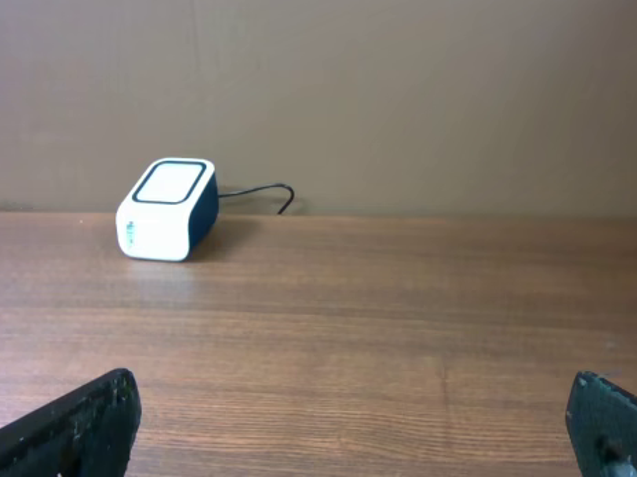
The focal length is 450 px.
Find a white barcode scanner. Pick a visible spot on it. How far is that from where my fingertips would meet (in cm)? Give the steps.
Where the fingertips would meet: at (352, 392), depth ≈ 9.5 cm
White barcode scanner: at (167, 215), depth ≈ 49.9 cm
Forward = object depth − fingertip depth = 49.9 − 9.5 = 40.4 cm
Right of the fingertips ≈ -20.8 cm
Down from the fingertips ≈ -4.9 cm
Distance = √(forward² + right² + down²) = √(40.4² + (-20.8)² + (-4.9)²) = 45.7 cm
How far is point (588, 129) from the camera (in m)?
0.58
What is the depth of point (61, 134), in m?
0.62
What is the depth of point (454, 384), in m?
0.34
